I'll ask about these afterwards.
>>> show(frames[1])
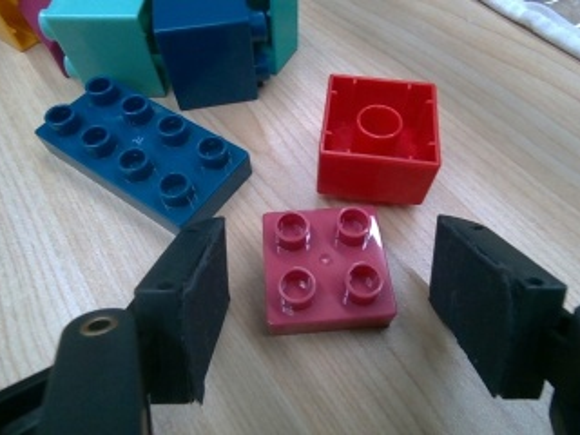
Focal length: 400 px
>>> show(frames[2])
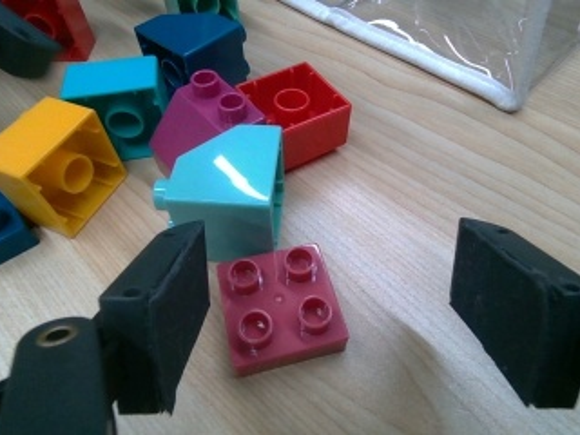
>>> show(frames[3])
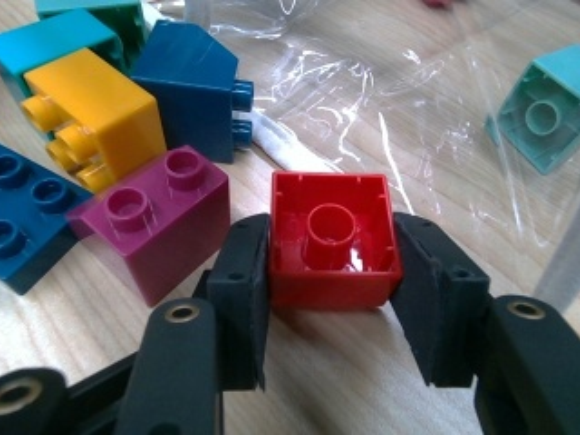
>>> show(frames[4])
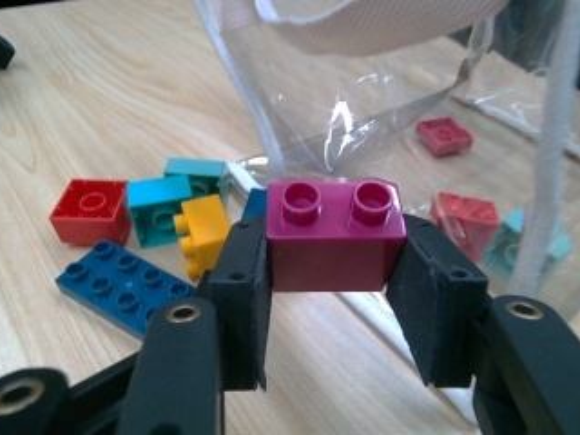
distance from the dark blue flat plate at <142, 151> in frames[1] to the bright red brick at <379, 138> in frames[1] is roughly 6.9 cm
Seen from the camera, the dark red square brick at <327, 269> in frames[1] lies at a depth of 10.1 cm.
